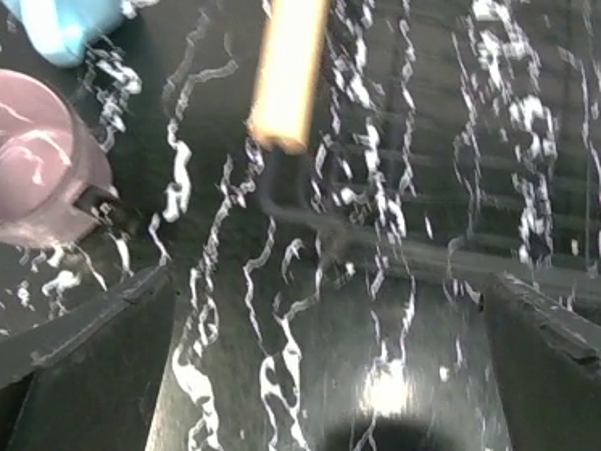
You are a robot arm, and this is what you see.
How far does the camera sit from the spot at 269,15?
=> 44.4 cm.
What is the distance between the spot at 540,355 and the spot at 393,177, measured point to point?
=> 31.8 cm.
Straight-line distance, the spot at 221,239 to the spot at 563,303?
=> 23.0 cm.
